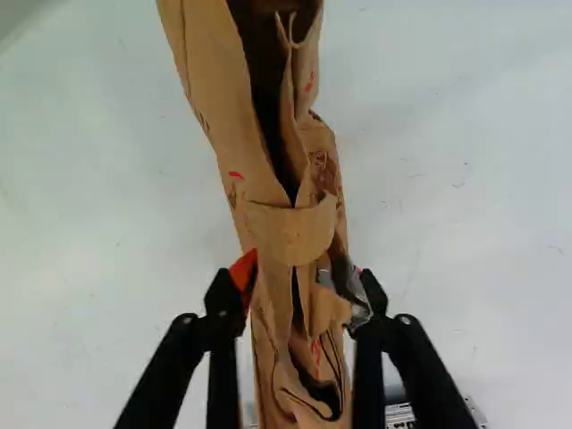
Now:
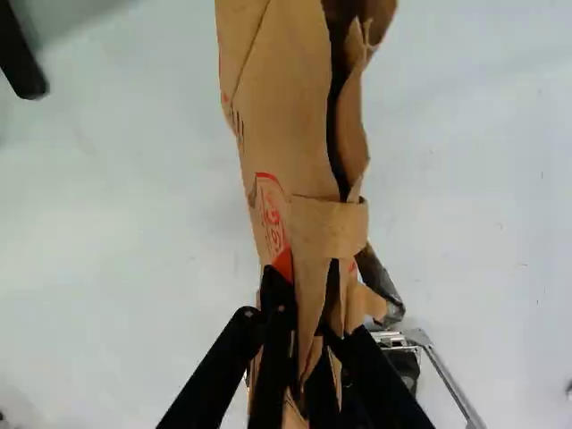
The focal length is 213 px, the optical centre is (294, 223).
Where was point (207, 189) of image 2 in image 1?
[167, 242]
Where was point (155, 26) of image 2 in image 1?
[75, 41]
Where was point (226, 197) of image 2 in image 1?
[192, 249]
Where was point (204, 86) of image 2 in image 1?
[144, 110]
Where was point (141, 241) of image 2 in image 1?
[95, 311]
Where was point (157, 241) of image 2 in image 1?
[114, 310]
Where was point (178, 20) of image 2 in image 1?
[102, 29]
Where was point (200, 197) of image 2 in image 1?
[159, 253]
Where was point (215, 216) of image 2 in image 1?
[182, 274]
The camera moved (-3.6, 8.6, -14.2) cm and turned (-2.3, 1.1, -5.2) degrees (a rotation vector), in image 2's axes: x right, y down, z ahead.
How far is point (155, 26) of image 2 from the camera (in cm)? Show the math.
Match in image 1: (75, 41)
Lens distortion: too large to triangulate
Depth by eye ≈ 45.5 cm
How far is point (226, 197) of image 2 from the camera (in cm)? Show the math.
Match in image 1: (192, 249)
Lens distortion: small
Without the rotation = (192, 249) rotated by (2.3, -1.1, 5.2) degrees = (186, 231)
Parallax in x = 186 − 226 = -40 px
Pixels from centre = 186 − 294 = -108 px
Depth = (focal length × move right − pixels from centre × move ahead) / parallax = (213 × (-3.6) − (-108) × (-14.2)) / (-40) = (-766.8 − 1533.6) / (-40) = -2300.4 / (-40) = 57.5 cm
